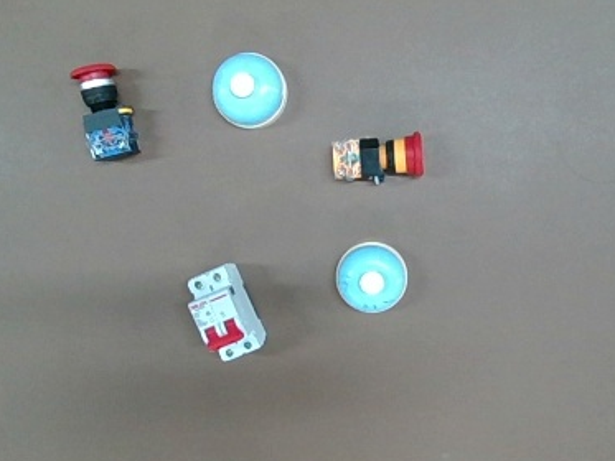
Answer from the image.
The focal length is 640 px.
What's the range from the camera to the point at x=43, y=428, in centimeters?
62.1

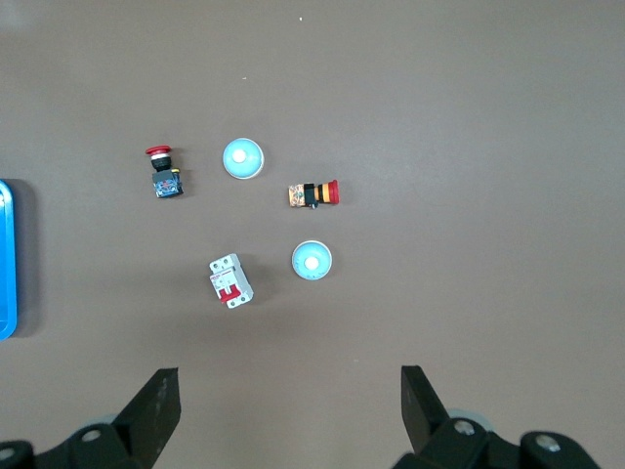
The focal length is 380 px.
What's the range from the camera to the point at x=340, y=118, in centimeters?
60.2

